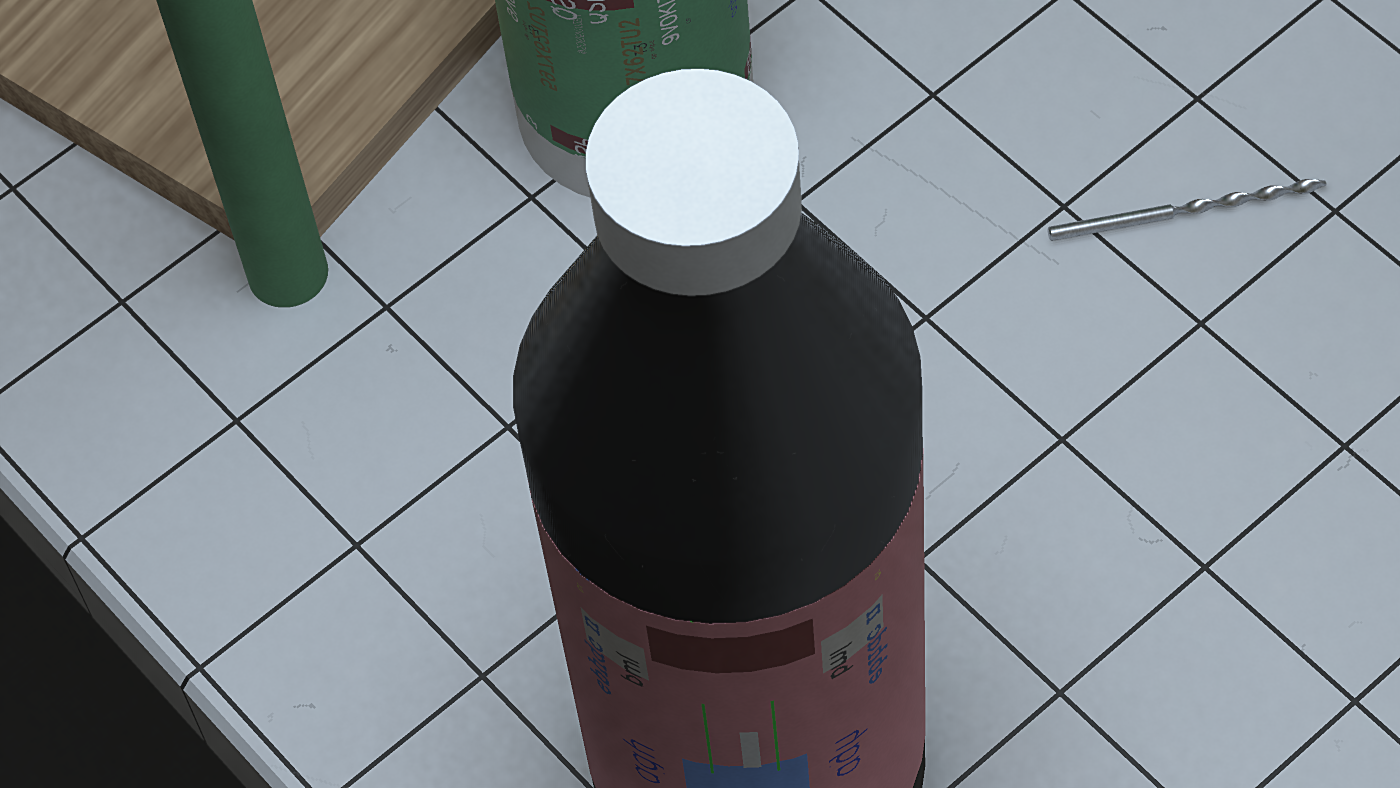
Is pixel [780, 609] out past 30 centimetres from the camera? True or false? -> True.
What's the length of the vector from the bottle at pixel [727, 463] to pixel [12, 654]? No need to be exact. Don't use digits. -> Ninety-nine centimetres.
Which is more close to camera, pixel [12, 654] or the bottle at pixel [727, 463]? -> The bottle at pixel [727, 463].
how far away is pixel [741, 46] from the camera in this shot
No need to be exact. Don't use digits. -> Seventy centimetres.
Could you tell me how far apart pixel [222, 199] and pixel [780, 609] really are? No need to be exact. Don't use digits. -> Twenty centimetres.
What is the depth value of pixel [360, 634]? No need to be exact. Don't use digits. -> Sixty-seven centimetres.
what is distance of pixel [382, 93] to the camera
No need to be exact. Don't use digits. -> Seventy-two centimetres.
